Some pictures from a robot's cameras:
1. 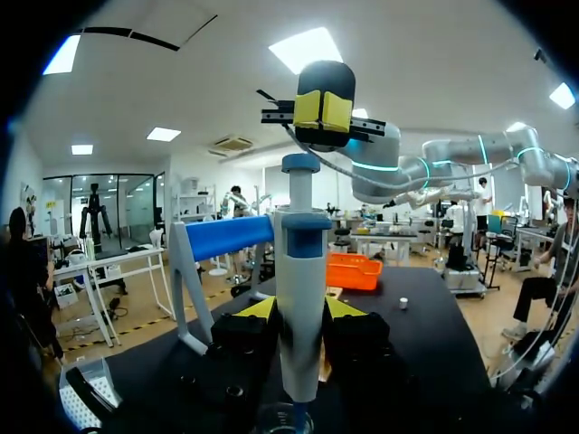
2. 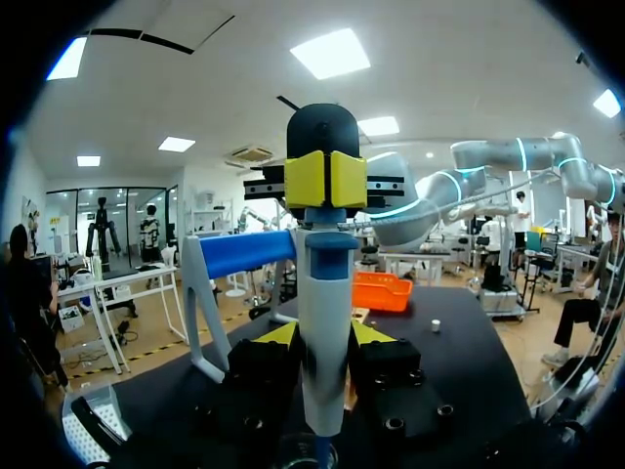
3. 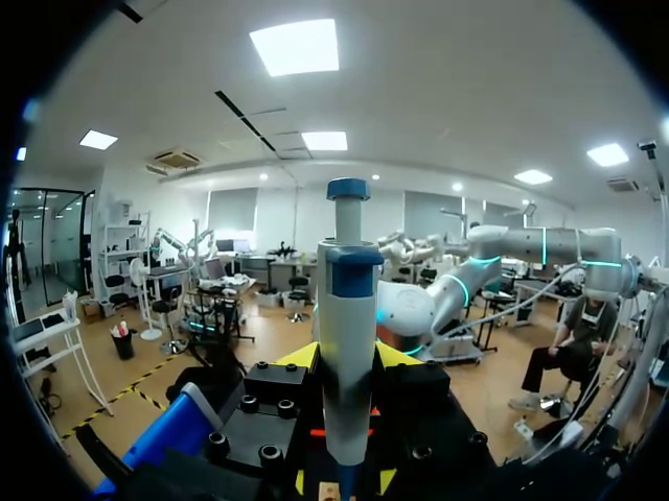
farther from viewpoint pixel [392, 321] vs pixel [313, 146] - pixel [313, 146]
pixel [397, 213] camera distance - 5.1 metres
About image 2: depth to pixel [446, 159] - 4.0 metres
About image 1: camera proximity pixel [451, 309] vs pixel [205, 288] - pixel [451, 309]
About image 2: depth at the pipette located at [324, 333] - 0.1 metres
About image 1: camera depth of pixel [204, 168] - 4.7 metres
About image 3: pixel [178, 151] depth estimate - 2.5 metres
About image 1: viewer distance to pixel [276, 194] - 6.1 metres
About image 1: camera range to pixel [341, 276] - 0.6 metres
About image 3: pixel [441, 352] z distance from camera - 2.0 metres
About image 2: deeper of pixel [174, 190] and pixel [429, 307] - pixel [174, 190]
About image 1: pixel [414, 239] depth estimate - 1.6 metres
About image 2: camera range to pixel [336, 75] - 1.7 metres
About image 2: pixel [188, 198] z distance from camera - 4.0 metres
